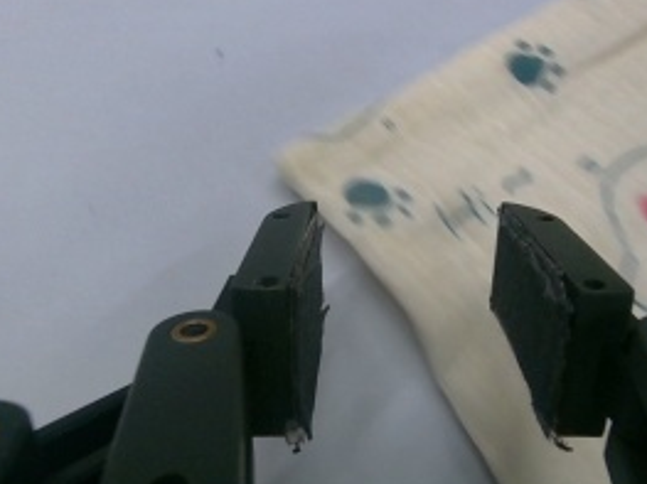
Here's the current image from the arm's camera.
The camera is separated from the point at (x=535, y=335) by 3.3 in.
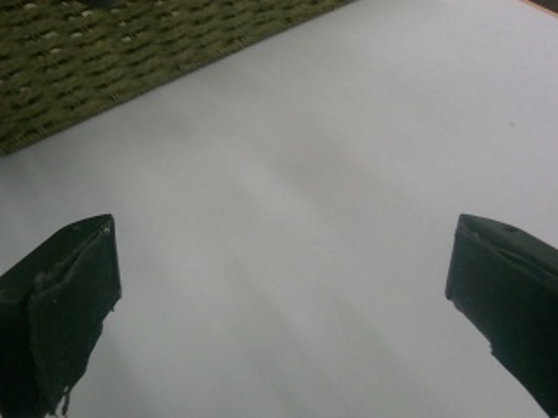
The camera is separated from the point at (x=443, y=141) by 10.0 in.
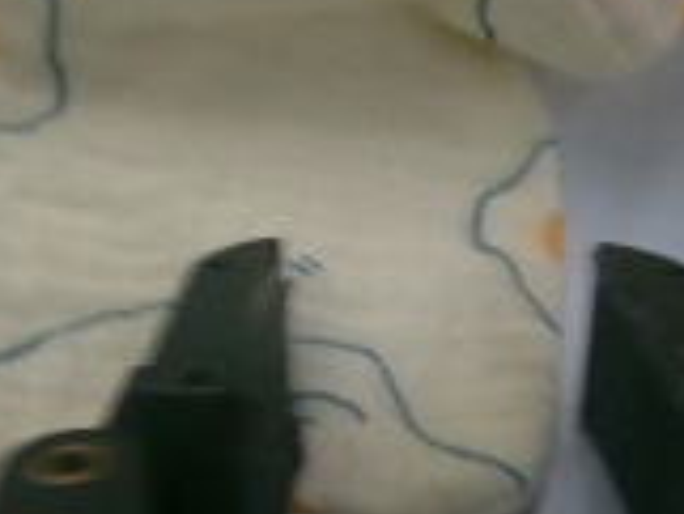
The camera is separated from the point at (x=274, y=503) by 3.4 in.
